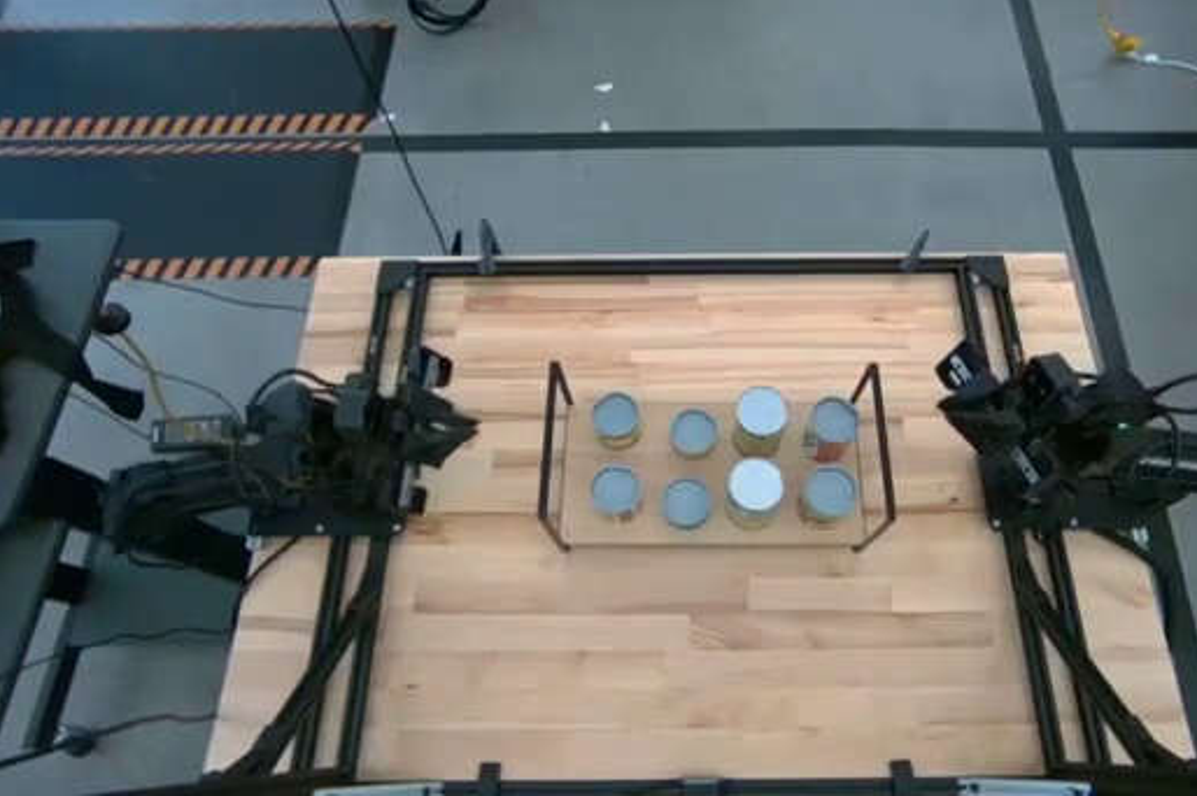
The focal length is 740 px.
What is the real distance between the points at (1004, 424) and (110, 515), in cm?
101.7
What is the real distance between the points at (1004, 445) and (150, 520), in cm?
96.7
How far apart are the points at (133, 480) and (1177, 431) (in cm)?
120.1
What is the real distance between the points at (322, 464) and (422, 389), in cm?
16.7
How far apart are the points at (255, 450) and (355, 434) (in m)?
0.191
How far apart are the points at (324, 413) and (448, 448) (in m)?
0.136
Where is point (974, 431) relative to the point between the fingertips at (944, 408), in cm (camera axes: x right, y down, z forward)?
3.5, 2.4, 1.2
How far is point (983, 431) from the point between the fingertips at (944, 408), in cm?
5.6
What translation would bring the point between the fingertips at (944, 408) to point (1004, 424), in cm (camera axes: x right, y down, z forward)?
6.2, 1.7, 0.1
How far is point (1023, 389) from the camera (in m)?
0.789
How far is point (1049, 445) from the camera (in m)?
0.740
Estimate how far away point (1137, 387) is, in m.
0.775
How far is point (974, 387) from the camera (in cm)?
78.2
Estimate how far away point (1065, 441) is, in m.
0.831
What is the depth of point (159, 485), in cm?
83.9
